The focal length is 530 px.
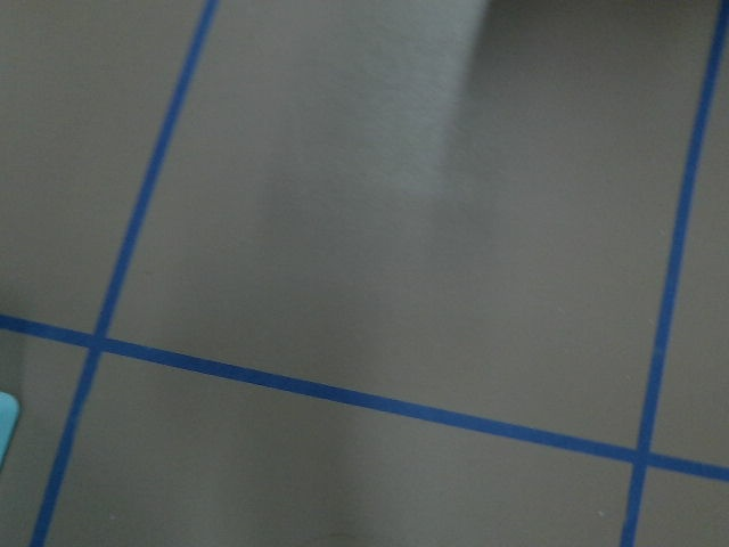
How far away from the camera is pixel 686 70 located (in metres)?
0.401

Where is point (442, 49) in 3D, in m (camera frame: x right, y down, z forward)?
(0.060, -0.170, 0.402)

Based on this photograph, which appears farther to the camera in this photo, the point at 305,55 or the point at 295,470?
the point at 305,55

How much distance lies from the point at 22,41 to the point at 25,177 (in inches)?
4.27

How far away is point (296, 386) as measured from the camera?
0.372 m

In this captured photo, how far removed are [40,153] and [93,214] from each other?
0.064 metres

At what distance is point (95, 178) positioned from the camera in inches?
15.33

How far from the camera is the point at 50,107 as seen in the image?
15.60 inches

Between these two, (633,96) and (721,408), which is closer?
(721,408)

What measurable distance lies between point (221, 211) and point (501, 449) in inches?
10.37

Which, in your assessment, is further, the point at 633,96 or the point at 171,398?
the point at 633,96

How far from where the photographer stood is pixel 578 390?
1.224 feet

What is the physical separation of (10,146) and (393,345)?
32.2 cm

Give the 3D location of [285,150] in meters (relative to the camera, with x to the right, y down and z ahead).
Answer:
(-0.059, -0.090, 0.392)

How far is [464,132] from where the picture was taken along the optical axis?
1.295 ft

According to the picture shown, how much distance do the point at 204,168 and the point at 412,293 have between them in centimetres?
18.0

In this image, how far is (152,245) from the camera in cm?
38.3

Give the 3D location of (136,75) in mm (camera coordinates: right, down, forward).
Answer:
(-174, -149, 399)

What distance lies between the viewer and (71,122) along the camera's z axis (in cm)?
39.5

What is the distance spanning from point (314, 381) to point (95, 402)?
0.156 m

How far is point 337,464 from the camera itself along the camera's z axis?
36.6 cm
